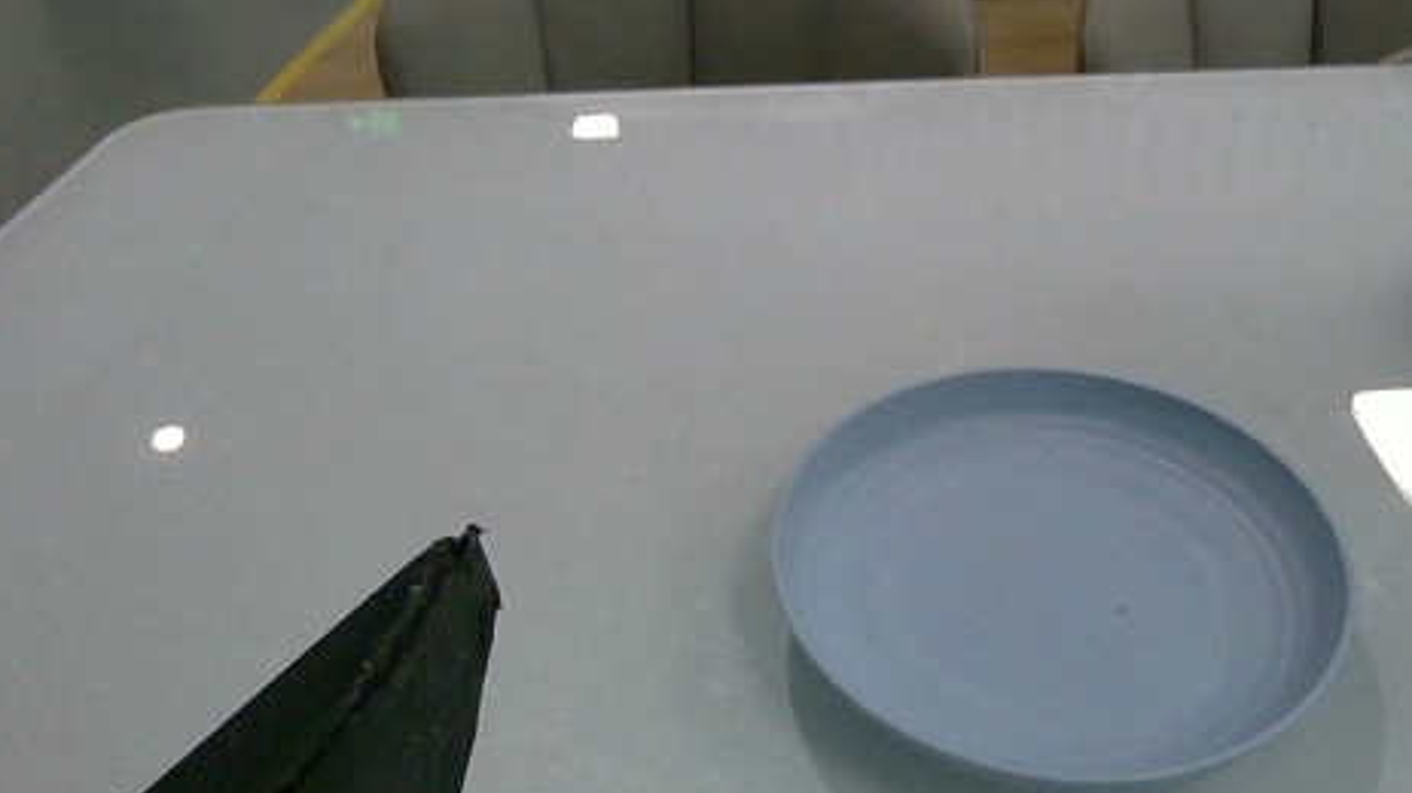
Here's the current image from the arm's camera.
Input: Can you tell whether the plate located at (1062, 577) is broader than 3 inches?
Output: Yes.
